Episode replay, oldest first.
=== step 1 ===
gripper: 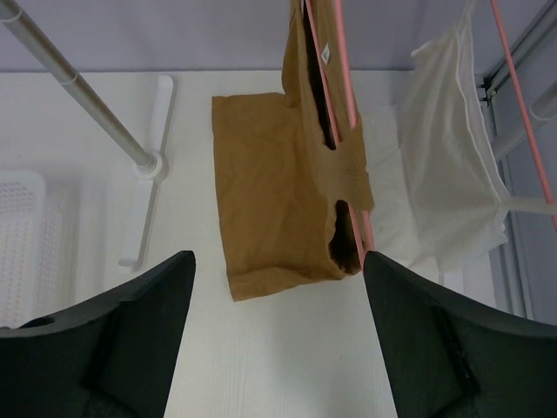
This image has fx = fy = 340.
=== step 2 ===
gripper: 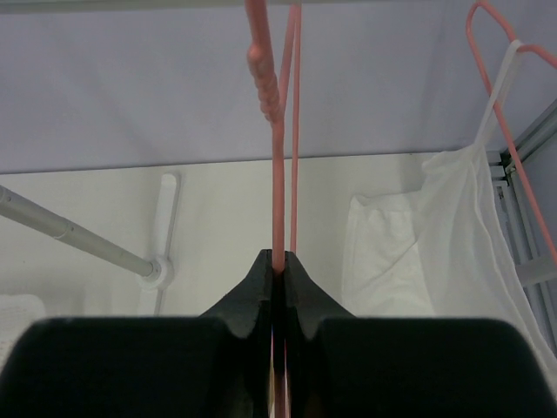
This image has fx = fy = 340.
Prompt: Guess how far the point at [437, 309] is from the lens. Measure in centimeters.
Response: roughly 50.8 centimeters

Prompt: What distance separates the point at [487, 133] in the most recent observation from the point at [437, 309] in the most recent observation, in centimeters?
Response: roughly 28.9 centimeters

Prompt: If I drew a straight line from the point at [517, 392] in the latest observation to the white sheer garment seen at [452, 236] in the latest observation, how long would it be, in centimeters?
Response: roughly 42.2 centimeters

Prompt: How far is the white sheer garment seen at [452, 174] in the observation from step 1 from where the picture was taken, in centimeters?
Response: roughly 41.0 centimeters

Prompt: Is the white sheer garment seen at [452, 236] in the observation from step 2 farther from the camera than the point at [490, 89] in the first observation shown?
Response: no

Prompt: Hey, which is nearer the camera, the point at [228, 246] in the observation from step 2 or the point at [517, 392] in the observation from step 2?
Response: the point at [517, 392] in the observation from step 2

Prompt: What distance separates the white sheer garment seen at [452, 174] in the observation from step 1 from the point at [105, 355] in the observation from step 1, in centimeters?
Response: roughly 42.3 centimeters

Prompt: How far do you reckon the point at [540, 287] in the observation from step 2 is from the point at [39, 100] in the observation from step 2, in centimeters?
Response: roughly 80.9 centimeters

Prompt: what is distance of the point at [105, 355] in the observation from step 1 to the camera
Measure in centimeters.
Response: roughly 7.4 centimeters

